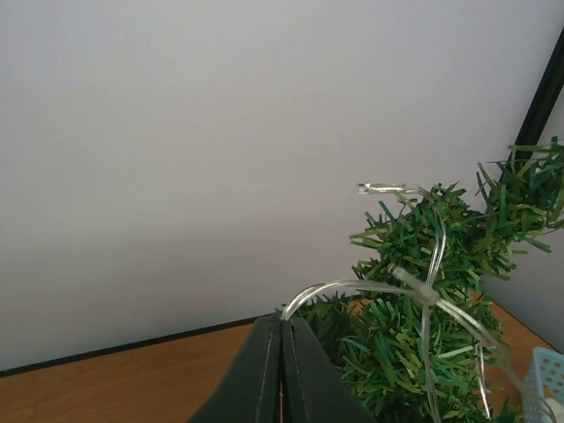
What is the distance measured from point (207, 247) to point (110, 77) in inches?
11.22

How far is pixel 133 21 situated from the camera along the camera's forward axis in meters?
0.411

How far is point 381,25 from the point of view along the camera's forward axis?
1.768ft

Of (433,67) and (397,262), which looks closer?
(397,262)

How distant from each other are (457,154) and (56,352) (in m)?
0.782

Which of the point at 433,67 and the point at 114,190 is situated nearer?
the point at 114,190

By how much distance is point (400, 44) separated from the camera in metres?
0.567

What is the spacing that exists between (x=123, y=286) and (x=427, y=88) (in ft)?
1.910

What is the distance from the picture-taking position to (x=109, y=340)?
61.1 cm

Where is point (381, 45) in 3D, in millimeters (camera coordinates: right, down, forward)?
(147, -245, 554)

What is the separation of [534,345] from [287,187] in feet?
1.868

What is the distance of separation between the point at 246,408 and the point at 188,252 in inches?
21.85

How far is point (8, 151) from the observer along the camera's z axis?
1.388 ft

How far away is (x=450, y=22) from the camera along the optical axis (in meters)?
0.586

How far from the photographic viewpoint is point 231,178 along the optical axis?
0.559 meters

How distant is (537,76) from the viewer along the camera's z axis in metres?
0.729

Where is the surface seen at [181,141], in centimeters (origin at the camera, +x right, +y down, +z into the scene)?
(-13.4, -9.3, 50.0)

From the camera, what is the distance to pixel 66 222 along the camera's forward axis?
1.608 ft

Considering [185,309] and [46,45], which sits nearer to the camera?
[46,45]

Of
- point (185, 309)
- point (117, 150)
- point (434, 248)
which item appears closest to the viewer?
point (434, 248)

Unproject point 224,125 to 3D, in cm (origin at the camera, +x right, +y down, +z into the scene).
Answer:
(-7.8, -11.7, 51.5)

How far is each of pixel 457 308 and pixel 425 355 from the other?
0.026 m

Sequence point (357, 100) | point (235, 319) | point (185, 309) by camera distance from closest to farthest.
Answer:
point (357, 100), point (185, 309), point (235, 319)
